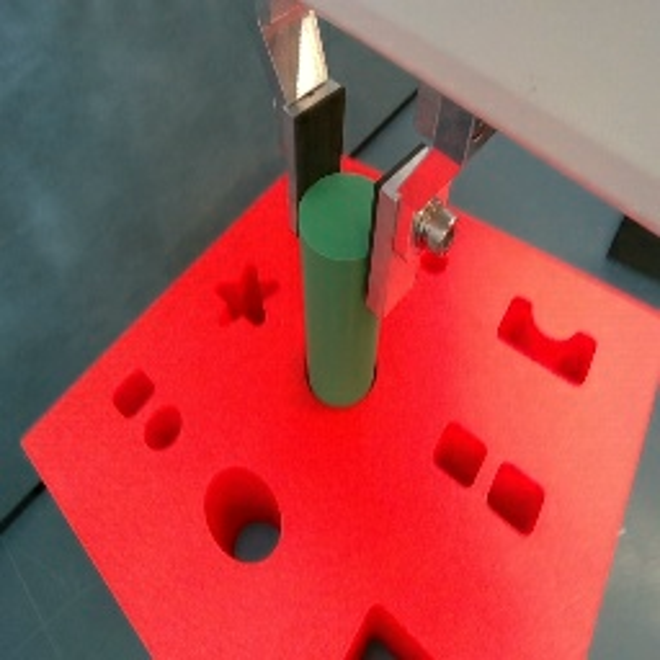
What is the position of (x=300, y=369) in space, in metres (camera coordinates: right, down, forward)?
(-0.011, 0.014, 0.202)

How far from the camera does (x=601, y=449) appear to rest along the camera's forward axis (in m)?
0.168

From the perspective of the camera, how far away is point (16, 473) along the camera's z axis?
0.232 metres

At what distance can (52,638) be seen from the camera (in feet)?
0.647

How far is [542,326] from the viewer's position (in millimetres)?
202

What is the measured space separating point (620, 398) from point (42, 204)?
0.324 m

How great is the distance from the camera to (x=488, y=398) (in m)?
0.185

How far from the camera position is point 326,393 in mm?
184

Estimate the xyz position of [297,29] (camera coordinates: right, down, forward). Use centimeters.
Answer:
(-0.7, -6.8, 12.0)

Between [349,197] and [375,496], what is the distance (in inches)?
3.60

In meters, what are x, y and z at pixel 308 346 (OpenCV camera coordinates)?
(-0.006, 0.004, 0.172)

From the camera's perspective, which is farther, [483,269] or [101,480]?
[483,269]

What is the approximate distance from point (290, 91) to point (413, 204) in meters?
0.049

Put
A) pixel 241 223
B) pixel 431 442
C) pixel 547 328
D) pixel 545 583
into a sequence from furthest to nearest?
pixel 241 223 → pixel 547 328 → pixel 431 442 → pixel 545 583

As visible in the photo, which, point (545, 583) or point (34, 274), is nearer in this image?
point (545, 583)

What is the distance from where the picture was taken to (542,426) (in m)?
0.176

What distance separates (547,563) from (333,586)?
80 mm

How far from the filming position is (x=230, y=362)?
0.208 meters

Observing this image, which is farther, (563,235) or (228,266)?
(563,235)

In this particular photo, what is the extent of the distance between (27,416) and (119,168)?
13.0 centimetres

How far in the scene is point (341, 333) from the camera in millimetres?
151

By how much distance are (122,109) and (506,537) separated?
29.4 cm

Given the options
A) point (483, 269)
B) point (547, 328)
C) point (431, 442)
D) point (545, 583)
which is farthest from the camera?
point (483, 269)
